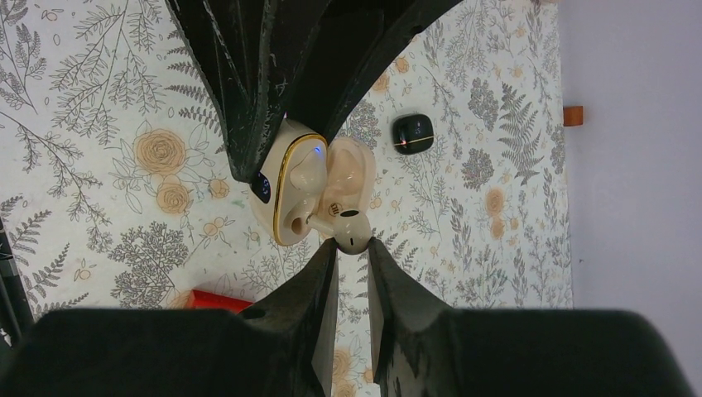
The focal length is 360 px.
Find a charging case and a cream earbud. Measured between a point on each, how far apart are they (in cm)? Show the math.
Charging case: at (342, 161), depth ≈ 15.0 cm
Cream earbud: at (349, 229), depth ≈ 13.9 cm
Difference in the image plane ≈ 2.8 cm
Depth difference = 15.0 - 13.9 = 1.1 cm
Straight-line distance = sqrt(difference in the image plane^2 + depth difference^2) = sqrt(2.8^2 + 1.1^2) = 3.0 cm
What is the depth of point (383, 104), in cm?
41.4
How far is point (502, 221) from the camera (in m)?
0.528
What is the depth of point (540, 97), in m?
0.549
